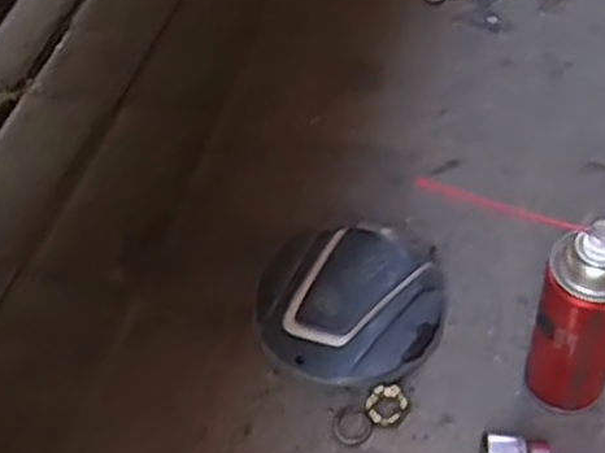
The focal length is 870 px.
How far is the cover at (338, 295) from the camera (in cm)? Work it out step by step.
Edge pixels: (255, 304), (445, 304)
Real size ≈ 14.9 cm
Size in pixels = 445 - 255 = 190 px
Depth = focal length × real size / size in pixels = 870 × 14.9 / 190 = 68.2 cm
